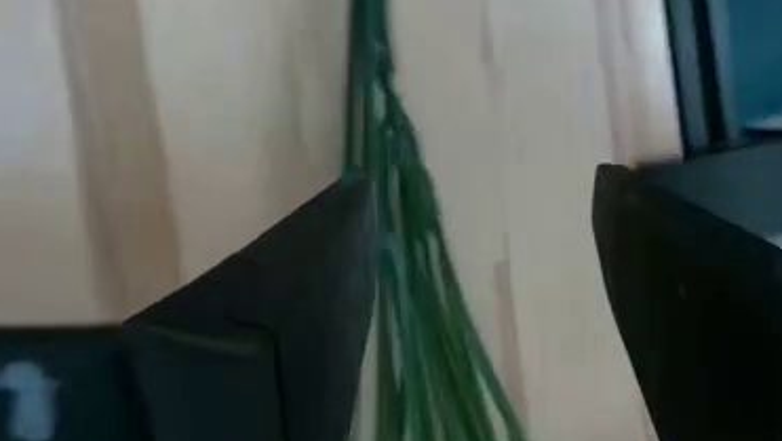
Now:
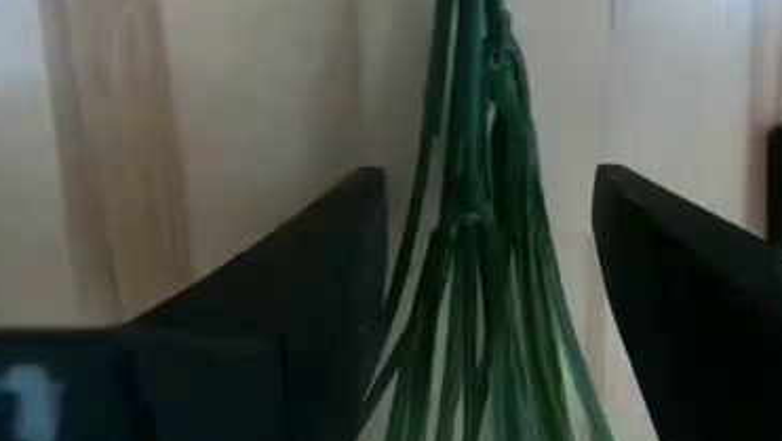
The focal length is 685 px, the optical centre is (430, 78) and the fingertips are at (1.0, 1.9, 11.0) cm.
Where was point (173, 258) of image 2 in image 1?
[168, 267]
